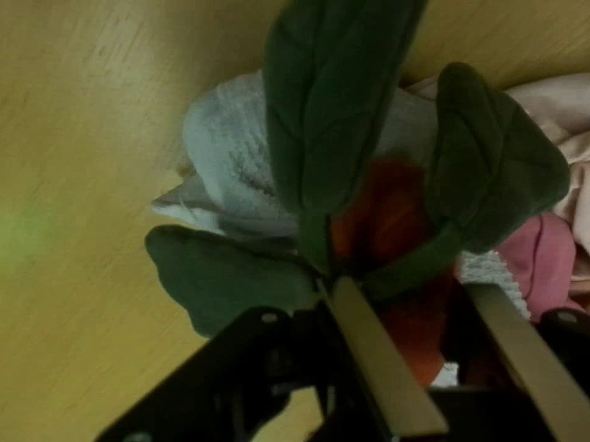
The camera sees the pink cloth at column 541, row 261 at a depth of 20.8 cm.
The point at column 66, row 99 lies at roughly 28.2 cm from the camera.
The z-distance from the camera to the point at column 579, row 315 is 11.8 cm.
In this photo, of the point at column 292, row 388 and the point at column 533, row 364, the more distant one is the point at column 292, row 388.
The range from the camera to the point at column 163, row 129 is 27.9 cm.
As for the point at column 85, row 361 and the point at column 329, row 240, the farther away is the point at column 85, row 361.
